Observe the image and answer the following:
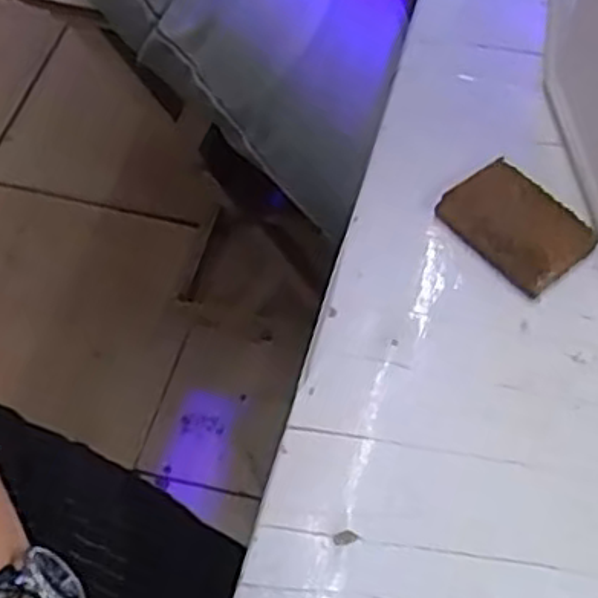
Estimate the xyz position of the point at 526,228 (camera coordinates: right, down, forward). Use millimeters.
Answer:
(114, -35, 418)

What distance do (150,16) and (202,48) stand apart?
0.049 meters

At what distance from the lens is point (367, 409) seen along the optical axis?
1.274 ft

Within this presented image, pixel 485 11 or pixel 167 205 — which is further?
pixel 167 205

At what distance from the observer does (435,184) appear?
445 millimetres

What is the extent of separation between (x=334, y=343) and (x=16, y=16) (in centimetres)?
125.1

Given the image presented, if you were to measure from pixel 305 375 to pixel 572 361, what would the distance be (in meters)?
0.126

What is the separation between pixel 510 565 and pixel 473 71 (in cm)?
28.5

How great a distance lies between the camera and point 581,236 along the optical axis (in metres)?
0.416

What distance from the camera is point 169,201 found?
1.423 meters

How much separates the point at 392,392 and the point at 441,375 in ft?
0.079

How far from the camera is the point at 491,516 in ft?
1.183

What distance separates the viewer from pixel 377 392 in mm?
392

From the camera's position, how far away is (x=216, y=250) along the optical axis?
139.5 centimetres

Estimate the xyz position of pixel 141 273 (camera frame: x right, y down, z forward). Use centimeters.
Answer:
(-24.9, -3.9, 147.0)

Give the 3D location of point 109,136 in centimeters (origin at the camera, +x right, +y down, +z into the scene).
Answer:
(-29.0, -25.3, 144.5)

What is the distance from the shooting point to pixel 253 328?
1.308 meters

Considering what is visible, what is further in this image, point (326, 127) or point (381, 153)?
point (326, 127)

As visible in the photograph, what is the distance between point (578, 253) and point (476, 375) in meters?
0.085

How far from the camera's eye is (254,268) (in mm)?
1339

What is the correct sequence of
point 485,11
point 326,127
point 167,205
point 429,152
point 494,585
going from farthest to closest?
point 167,205
point 326,127
point 485,11
point 429,152
point 494,585

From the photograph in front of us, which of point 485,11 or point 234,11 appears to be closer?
point 485,11

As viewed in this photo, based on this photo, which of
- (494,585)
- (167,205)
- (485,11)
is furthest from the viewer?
(167,205)
